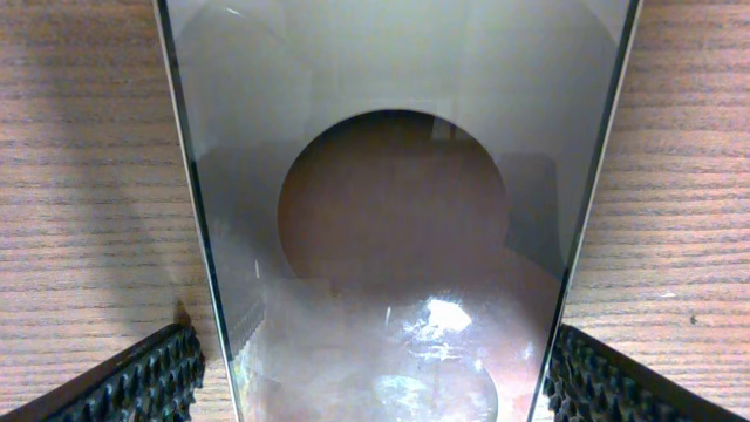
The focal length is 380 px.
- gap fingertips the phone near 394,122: 5.6 centimetres
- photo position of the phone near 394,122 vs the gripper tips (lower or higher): higher
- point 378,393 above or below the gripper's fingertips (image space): below
